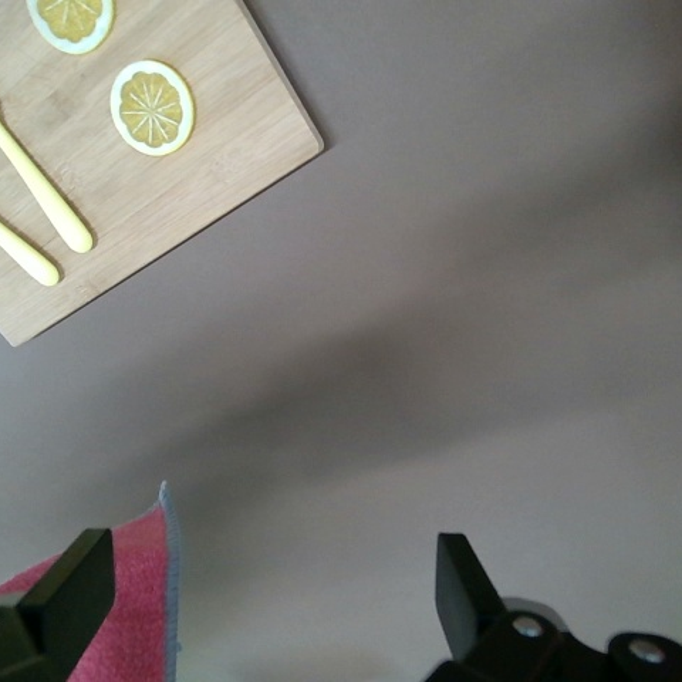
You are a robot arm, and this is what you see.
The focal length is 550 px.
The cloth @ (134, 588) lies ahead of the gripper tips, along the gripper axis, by 0.053m.
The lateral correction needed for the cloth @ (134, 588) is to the left.
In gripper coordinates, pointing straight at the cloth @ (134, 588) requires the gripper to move down.
